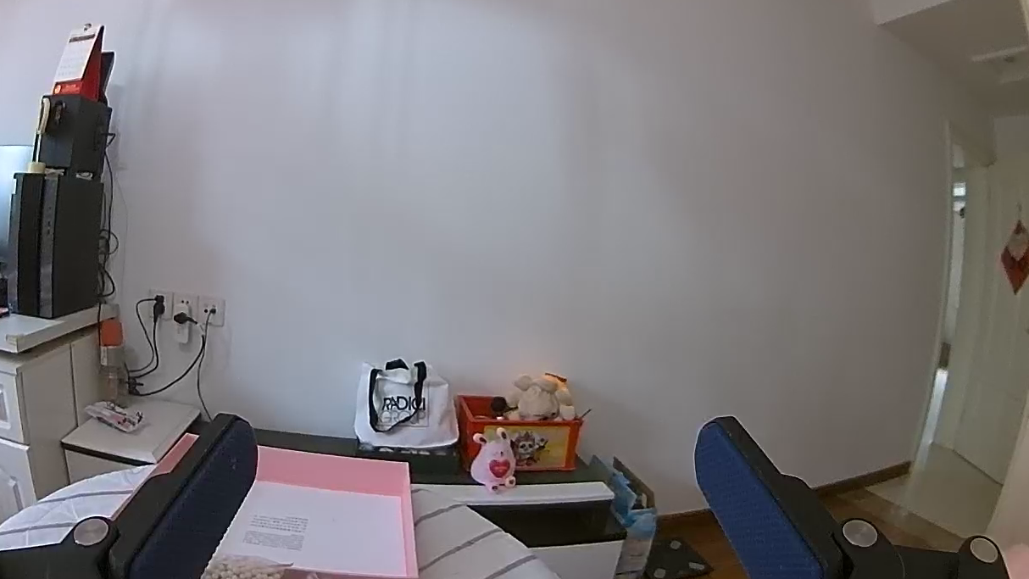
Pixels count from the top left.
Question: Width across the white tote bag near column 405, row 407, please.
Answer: About 28 cm

